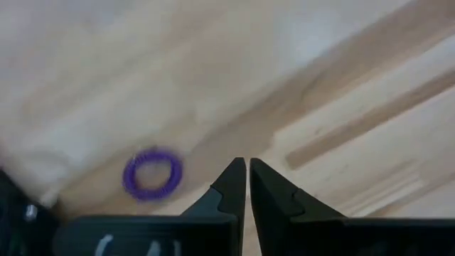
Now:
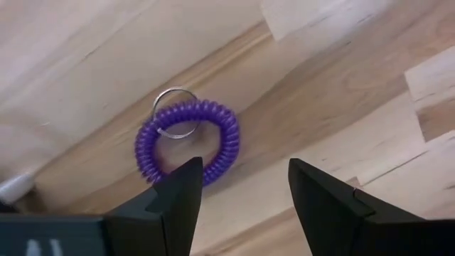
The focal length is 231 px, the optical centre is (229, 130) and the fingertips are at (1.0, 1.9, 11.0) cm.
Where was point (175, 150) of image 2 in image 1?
[146, 178]
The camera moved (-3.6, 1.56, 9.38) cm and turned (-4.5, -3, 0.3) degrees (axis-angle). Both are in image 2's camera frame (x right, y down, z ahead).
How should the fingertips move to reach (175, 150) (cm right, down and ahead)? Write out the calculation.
Match in image 1: (146, 178)
Lens distortion: small, but the shift is too small to rely on once the turn is undone
Estimated depth ≈ 12.6 cm
Right of the camera = (x − centre x) × depth / focal length = (175 − 229) × 12.6 / 231 = -2.9 cm
Down from the camera = (y − centre y) × depth / focal length = (150 − 130) × 12.6 / 231 = 1.1 cm
From the fingertips = (right, down, depth) − fingertips = (-2.9, 1.1, 12.6) − (1.0, 1.9, 11.0) = (-3.9, -0.8, 1.6) cm
Between the fingers? no
